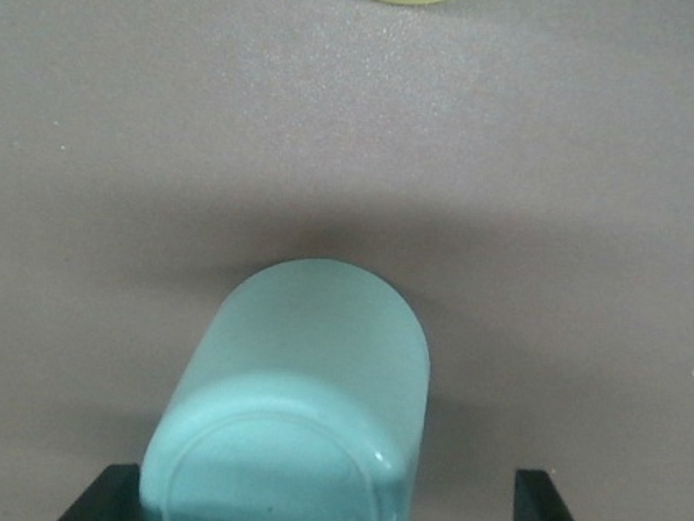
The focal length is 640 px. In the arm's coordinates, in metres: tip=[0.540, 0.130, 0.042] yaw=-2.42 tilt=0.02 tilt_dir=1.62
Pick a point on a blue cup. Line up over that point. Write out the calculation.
Blue cup: pixel (282, 454)
Where the gripper would land: (334, 484)
Offset right in the picture ≈ -0.007 m
Offset up in the picture ≈ 0.025 m
Picture right, in the arm's axes = (cos(yaw), sin(yaw)) = (cos(-2.42), sin(-2.42)) = (-0.751, -0.661)
Picture up, in the arm's axes = (-sin(yaw), cos(yaw)) = (0.661, -0.751)
Move = offset right × picture right + offset up × picture up = -0.007 × (-0.751, -0.661) + 0.025 × (0.661, -0.751) = (0.022, -0.014) m
New position = tip + move = (0.540, 0.130) + (0.022, -0.014) = (0.562, 0.116) m
Length of the move = √(0.022² + (-0.014)²) = 0.026 m
Already lined up (within 0.02 m)? 0.026 ≥ 0.02, so no
